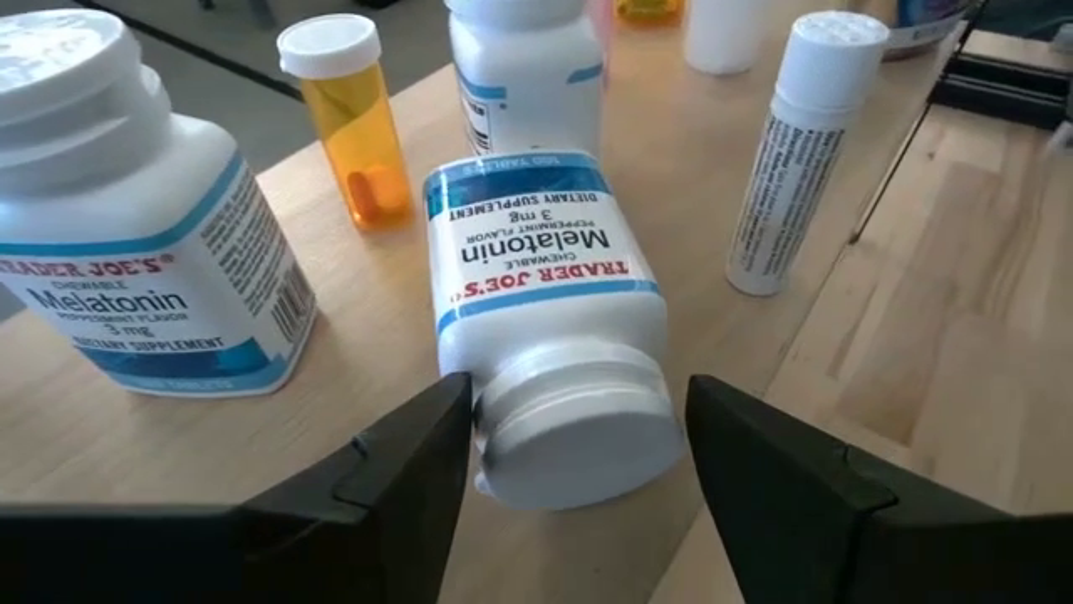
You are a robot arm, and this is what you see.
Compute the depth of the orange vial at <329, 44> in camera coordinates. Roughly 13.4 centimetres.
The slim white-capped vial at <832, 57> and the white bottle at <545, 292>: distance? About 7.6 centimetres.
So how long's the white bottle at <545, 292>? 7.8 centimetres end to end.
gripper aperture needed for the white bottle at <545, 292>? roughly 4.5 centimetres
